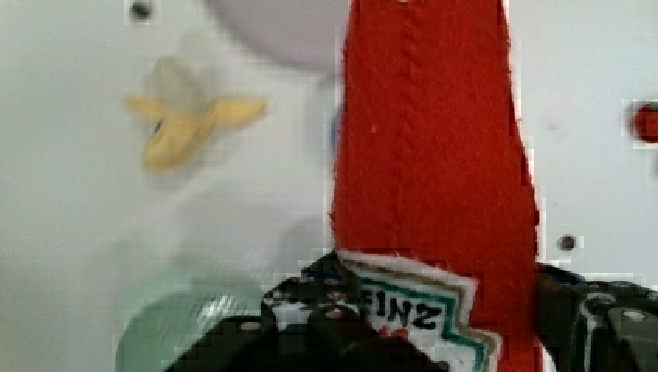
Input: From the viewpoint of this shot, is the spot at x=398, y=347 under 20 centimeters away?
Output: yes
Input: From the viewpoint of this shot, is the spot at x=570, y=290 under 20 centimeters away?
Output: yes
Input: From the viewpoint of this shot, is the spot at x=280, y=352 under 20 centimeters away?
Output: yes
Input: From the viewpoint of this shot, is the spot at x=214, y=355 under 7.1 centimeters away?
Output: no
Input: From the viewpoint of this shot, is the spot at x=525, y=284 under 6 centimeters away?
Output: no
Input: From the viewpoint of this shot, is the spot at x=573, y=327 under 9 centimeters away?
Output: no
